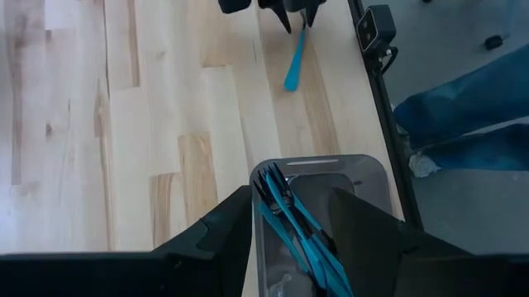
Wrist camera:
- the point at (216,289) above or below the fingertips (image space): Below.
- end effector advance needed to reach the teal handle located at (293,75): 0.29 meters.
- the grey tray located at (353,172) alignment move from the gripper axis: 0.10 meters to the right / 0.09 meters down.
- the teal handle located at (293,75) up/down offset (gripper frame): 0.03 meters up.
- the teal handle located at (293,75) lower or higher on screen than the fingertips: Higher.
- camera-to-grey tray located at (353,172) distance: 0.35 meters.
